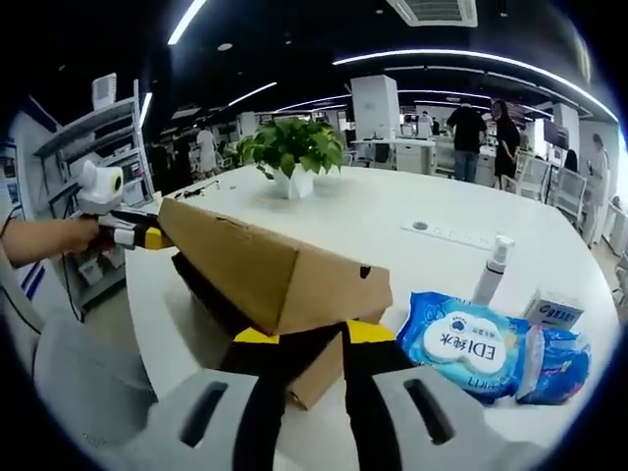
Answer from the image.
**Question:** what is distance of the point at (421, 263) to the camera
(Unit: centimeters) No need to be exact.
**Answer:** That's 34 centimetres.

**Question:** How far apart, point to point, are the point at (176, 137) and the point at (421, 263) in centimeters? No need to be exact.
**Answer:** I'd say 655 centimetres.

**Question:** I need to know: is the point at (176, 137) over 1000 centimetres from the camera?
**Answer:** no

